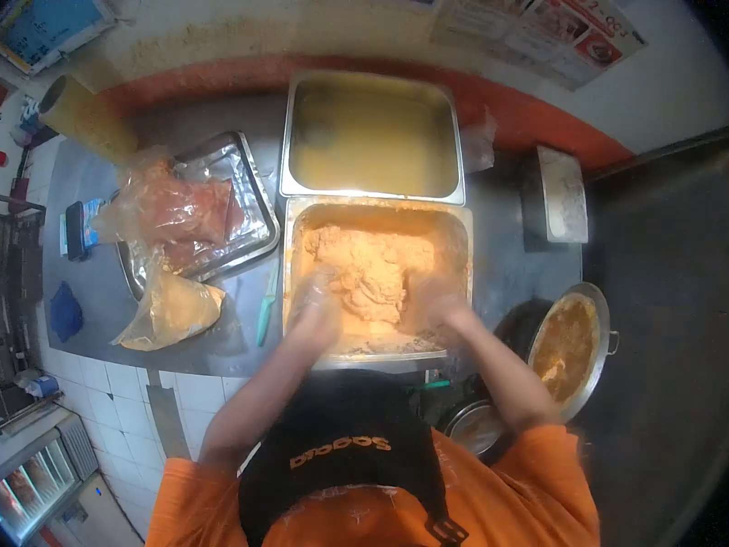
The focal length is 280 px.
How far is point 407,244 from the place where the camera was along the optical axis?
590 millimetres

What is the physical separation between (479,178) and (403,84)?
48.6 cm

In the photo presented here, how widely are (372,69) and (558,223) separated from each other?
913 mm

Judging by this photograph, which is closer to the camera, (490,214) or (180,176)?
(180,176)

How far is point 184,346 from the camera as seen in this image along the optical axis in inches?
19.88

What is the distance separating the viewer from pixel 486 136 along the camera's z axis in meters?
0.604

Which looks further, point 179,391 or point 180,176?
point 179,391

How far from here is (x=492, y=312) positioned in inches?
34.82

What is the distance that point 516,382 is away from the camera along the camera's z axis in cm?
32.6

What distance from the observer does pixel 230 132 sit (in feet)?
1.675

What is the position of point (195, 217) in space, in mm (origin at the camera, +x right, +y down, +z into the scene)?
(-322, -106, 461)

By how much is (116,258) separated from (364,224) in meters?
0.570

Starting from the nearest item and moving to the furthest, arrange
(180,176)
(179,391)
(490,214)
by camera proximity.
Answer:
(180,176)
(490,214)
(179,391)

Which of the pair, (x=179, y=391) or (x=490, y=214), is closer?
(x=490, y=214)

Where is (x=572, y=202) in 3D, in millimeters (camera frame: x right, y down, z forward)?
(829, -272, 862)

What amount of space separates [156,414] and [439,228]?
1.888 m

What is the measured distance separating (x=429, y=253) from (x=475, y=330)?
0.779 ft

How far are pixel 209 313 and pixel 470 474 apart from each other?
1.667ft

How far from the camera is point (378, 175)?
0.554 metres

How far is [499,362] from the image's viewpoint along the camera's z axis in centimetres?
35.5

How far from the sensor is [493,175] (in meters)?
0.876

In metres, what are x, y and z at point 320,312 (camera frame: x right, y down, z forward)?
(-0.062, 0.055, 0.395)

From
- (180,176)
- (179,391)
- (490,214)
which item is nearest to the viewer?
(180,176)
